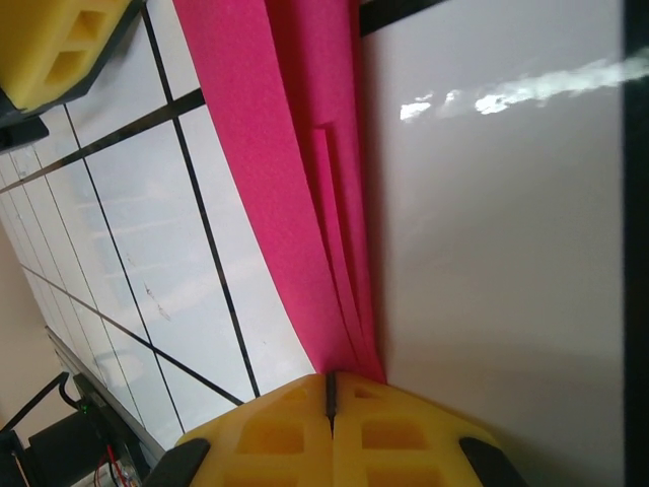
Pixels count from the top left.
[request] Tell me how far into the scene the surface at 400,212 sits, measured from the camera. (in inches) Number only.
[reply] 2.6
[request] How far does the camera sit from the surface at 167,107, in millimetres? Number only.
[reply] 109
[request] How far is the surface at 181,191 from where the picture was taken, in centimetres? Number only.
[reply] 12.0
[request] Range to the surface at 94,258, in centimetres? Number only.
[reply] 23.1
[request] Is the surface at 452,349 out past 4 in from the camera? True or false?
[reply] False
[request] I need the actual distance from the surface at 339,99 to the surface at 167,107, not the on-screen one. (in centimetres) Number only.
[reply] 6.7
